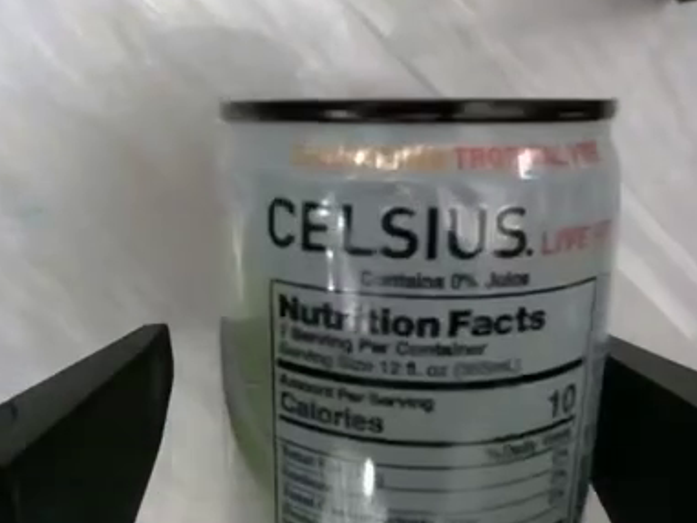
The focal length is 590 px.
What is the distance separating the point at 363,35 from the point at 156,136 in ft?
0.142

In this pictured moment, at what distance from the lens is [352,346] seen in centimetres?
6.9

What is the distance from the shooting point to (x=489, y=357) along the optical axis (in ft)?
0.227

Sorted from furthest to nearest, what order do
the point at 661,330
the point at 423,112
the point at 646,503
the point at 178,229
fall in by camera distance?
the point at 661,330, the point at 178,229, the point at 646,503, the point at 423,112

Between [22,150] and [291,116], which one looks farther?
[22,150]

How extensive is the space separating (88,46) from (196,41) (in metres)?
0.019

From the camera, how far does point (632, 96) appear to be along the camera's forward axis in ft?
0.412

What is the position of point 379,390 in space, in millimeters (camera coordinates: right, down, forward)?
(4, 15, 69)

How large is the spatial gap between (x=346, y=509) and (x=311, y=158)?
4.2 centimetres

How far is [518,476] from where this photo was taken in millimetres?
74

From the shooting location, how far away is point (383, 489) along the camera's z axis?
0.072 meters

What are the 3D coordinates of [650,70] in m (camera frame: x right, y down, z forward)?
(0.062, -0.040, 0.125)

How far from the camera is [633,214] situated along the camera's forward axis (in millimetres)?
132

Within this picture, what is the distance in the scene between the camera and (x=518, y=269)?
0.068 m

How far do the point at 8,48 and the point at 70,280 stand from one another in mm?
43

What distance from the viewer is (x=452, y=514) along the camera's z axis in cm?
7.2

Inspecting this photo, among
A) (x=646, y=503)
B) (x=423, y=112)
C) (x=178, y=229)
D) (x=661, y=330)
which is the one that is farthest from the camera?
(x=661, y=330)

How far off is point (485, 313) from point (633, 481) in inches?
1.68

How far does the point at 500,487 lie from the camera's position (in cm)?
7.3

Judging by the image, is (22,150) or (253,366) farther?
(22,150)

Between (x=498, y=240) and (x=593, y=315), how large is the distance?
2.0 centimetres

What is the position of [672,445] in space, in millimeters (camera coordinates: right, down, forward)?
(43, 25, 82)

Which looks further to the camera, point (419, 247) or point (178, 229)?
point (178, 229)
